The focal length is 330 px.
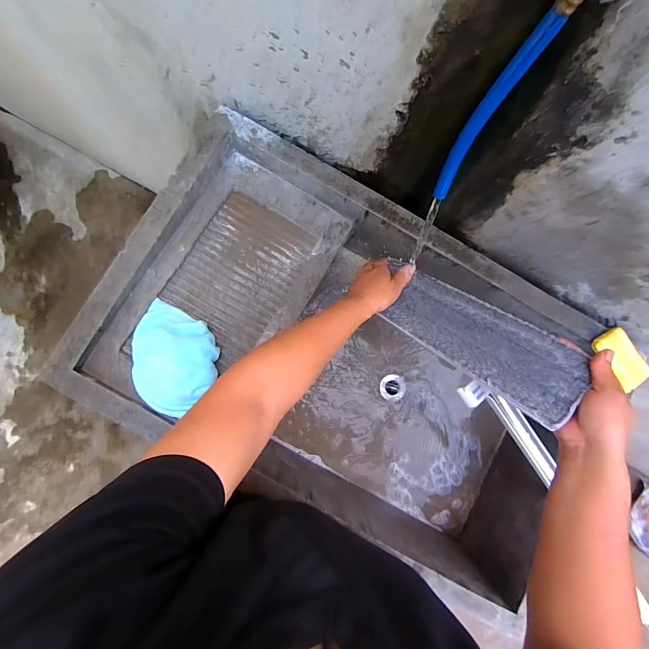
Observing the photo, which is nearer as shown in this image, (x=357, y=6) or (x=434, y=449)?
(x=357, y=6)

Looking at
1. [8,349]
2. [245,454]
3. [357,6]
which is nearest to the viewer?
[245,454]

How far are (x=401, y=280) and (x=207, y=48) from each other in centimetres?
44.4

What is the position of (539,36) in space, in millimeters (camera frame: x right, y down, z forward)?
(157, -210, 242)

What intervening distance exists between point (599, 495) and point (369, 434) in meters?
0.43

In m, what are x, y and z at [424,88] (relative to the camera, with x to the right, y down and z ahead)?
(0.113, -0.267, 0.376)

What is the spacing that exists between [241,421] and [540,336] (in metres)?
0.38

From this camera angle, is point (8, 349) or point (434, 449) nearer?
point (434, 449)

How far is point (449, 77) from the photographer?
0.35 m

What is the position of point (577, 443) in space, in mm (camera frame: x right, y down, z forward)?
(278, 130, 364)

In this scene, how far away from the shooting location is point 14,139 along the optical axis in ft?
4.18

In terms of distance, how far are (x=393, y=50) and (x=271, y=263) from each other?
348 mm

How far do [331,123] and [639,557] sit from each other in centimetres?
183.1

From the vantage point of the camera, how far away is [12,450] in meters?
1.21

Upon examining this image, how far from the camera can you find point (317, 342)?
42.9 centimetres

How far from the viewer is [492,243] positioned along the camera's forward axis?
0.57 metres

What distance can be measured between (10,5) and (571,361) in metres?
1.14

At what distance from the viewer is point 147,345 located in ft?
1.72

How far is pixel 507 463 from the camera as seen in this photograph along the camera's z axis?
0.68 meters

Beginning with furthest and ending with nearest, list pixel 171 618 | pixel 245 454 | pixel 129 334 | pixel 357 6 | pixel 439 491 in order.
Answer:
pixel 439 491 → pixel 129 334 → pixel 357 6 → pixel 245 454 → pixel 171 618

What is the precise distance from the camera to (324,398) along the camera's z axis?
2.357 feet

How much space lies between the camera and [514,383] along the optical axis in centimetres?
40.4
